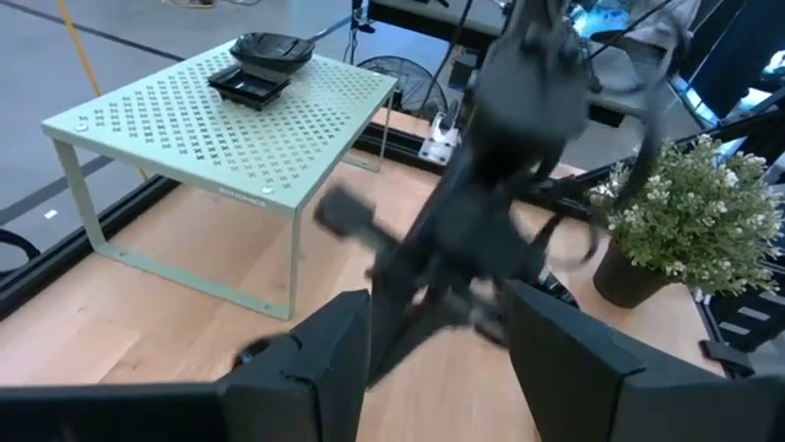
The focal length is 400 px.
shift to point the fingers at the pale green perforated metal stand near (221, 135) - 6.8 inches to the left and 0.3 inches up
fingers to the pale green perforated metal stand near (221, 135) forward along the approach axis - 10.7 inches
